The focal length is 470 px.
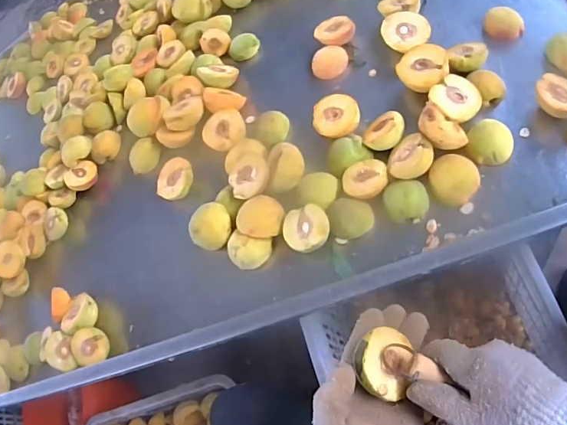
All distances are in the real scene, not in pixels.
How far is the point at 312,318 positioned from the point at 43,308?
0.500 m

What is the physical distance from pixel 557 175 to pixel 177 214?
0.551m

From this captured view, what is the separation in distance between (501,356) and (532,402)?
0.156 ft

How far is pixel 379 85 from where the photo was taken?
67.1 cm

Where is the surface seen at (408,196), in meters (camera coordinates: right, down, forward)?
(0.149, -0.021, 0.551)

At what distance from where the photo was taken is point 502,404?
311 millimetres

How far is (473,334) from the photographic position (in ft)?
2.715

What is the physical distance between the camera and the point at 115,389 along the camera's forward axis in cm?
98.7

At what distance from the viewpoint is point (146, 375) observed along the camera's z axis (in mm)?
1059

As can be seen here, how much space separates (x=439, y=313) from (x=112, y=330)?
2.040ft

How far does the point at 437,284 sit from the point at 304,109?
463mm

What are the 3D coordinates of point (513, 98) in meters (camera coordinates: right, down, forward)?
(0.311, -0.167, 0.587)

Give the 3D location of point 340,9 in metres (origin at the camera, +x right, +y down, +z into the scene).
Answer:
(0.091, -0.366, 0.786)

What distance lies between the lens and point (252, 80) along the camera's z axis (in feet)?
2.618

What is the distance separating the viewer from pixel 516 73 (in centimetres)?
60.2

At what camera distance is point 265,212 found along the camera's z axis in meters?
0.614

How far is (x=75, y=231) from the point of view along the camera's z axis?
2.735 feet
